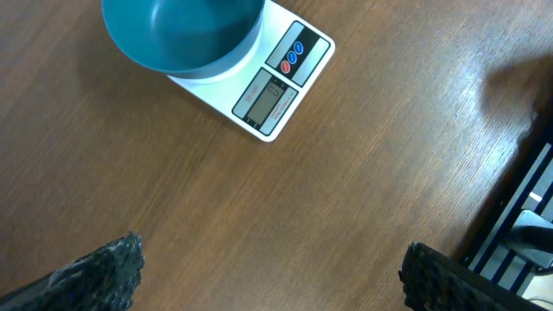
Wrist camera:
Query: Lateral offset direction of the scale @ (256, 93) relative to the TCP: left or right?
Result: left
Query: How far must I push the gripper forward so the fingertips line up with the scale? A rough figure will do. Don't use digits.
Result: twenty-seven centimetres
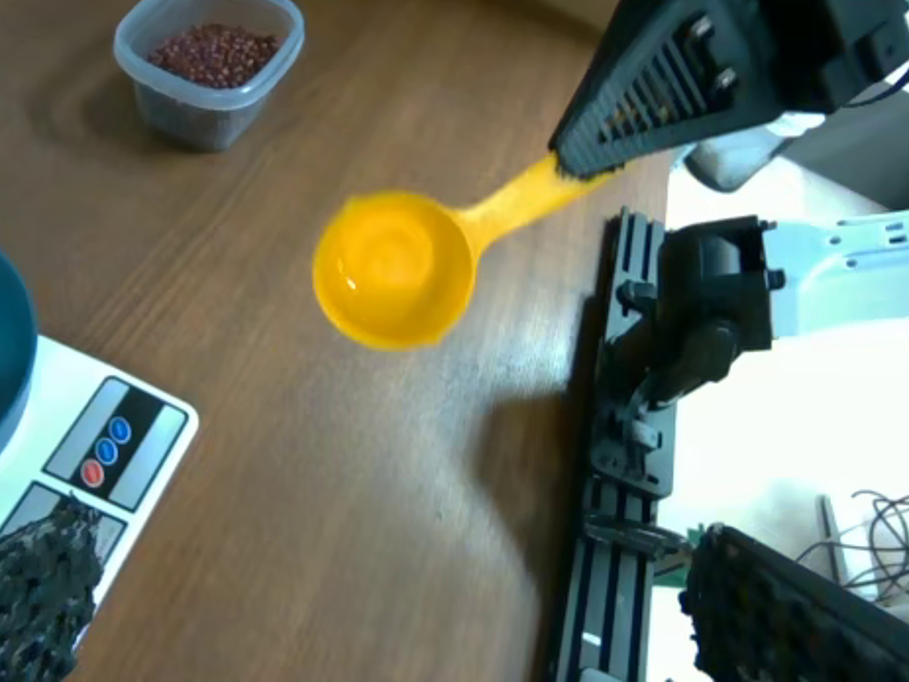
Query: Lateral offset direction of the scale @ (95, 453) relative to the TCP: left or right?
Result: left
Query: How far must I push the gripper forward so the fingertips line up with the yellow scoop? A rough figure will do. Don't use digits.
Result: eighteen centimetres
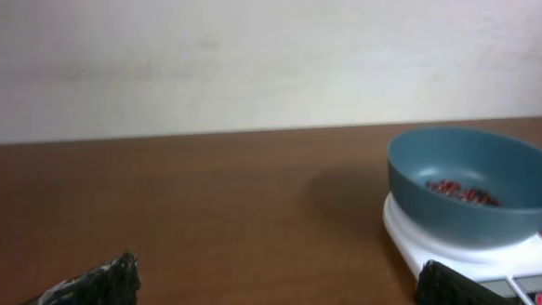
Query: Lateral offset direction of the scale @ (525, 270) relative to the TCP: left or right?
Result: right
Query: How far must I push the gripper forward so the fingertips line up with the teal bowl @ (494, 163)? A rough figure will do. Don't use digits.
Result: twenty-five centimetres
